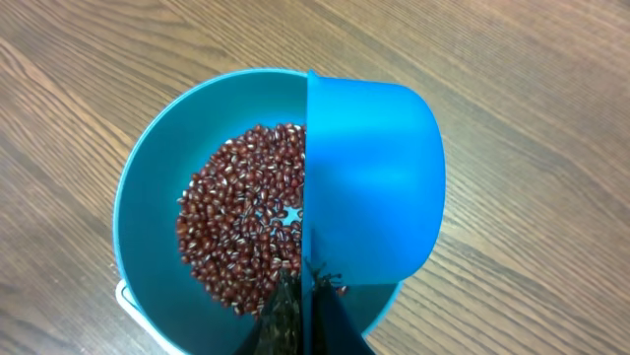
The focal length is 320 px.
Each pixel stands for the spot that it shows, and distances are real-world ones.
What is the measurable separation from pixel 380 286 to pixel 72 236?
0.275 meters

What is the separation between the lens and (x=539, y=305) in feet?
0.839

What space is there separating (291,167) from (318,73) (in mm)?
111

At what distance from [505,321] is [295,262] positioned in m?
0.181

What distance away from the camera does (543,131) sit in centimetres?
27.5

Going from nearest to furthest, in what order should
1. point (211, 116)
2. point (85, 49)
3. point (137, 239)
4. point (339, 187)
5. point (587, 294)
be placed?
1. point (339, 187)
2. point (137, 239)
3. point (211, 116)
4. point (587, 294)
5. point (85, 49)

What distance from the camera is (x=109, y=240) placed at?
28.2cm

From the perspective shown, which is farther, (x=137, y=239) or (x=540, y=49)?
(x=540, y=49)

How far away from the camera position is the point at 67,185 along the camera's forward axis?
291 mm

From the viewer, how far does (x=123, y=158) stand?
0.292m

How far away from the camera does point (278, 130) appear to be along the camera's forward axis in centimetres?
23.3

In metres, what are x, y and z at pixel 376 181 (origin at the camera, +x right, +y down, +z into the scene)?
(0.020, 0.002, 0.098)

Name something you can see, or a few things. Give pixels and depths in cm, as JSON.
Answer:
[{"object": "blue scoop", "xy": [374, 177], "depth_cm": 9.8}]

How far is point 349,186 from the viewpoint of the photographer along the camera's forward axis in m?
0.097

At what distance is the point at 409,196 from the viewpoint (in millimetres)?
100

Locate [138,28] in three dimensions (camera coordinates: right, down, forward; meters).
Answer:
(-0.170, -0.144, 0.309)

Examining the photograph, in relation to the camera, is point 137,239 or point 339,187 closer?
point 339,187

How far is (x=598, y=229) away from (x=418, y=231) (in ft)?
0.848
